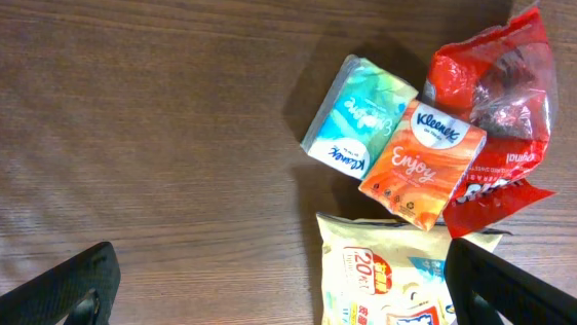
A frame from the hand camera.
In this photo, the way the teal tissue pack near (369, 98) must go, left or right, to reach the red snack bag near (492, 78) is right.
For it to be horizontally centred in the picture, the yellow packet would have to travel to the left.
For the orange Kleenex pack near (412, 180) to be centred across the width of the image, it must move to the left.
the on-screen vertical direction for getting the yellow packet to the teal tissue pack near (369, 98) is up
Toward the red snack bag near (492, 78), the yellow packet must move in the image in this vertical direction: up.
